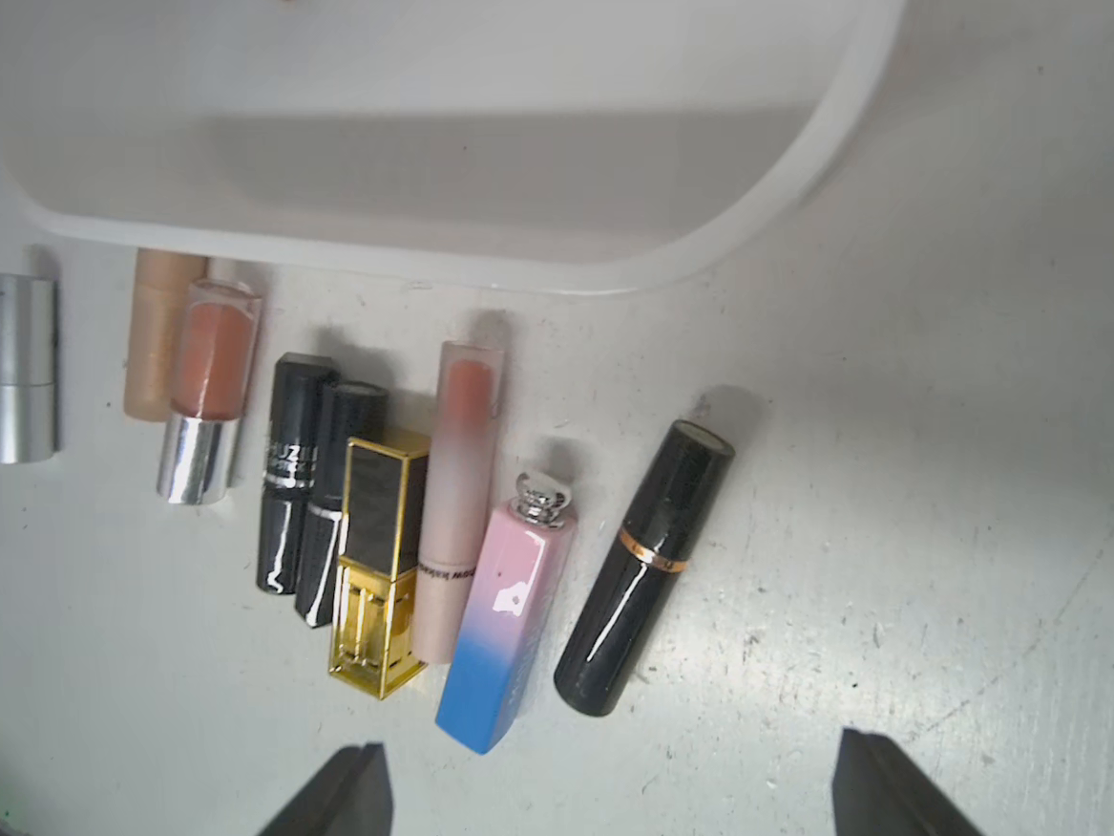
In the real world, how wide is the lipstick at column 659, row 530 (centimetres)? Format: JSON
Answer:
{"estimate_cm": 2}
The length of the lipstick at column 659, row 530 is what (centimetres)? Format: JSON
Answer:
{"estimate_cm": 8}
